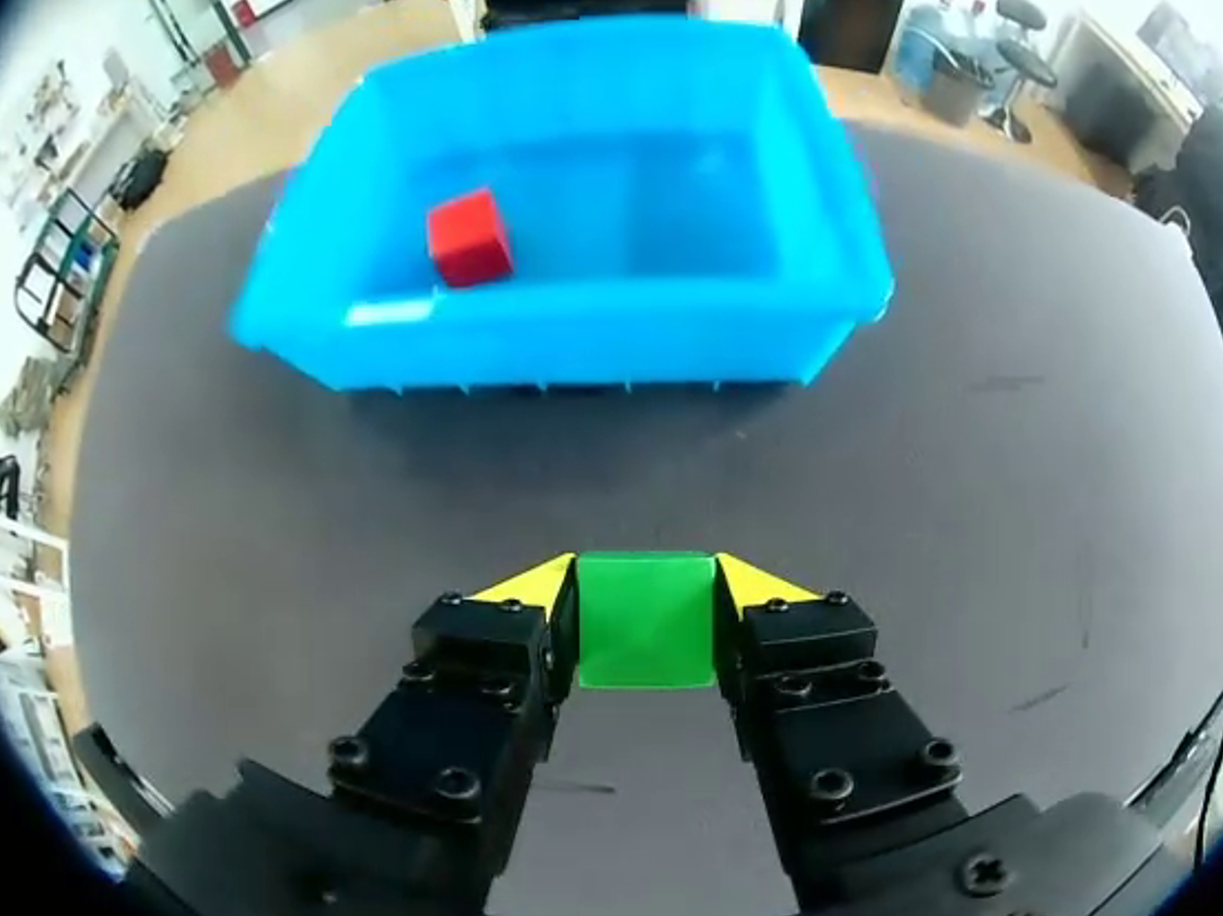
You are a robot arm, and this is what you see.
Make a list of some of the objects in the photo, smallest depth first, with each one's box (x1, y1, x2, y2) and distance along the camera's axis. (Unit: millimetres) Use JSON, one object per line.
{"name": "red cube", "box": [429, 188, 513, 288], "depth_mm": 175}
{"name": "blue plastic bin", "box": [232, 15, 893, 389], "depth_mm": 218}
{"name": "trash can", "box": [922, 49, 993, 128], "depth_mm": 1171}

